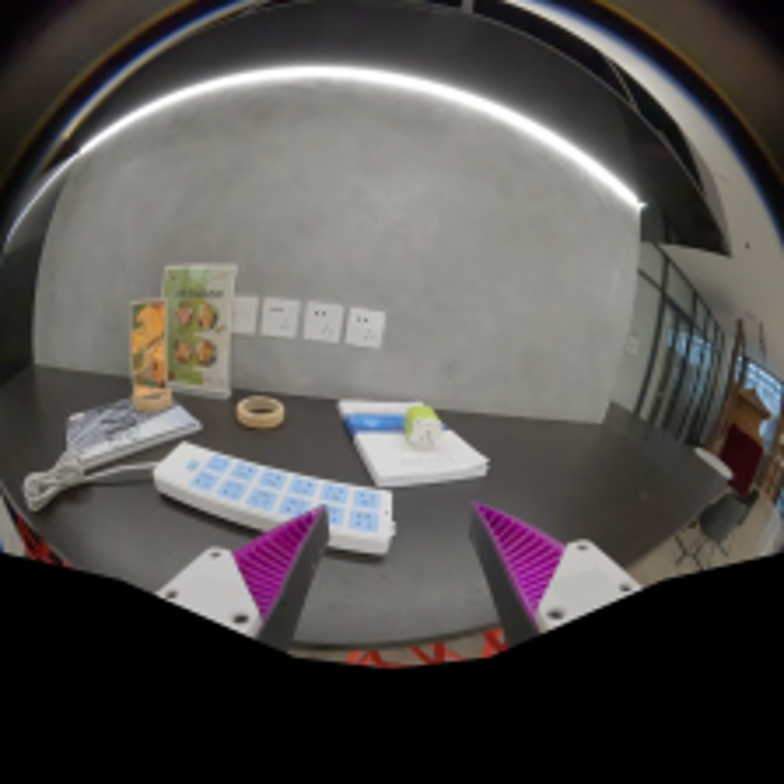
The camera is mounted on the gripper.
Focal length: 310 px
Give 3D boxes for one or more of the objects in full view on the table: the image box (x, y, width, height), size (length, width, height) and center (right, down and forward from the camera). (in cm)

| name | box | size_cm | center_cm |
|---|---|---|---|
| white power strip | [154, 441, 242, 112] | [32.3, 8.8, 4.0] | [-15.9, 14.0, 35.1] |

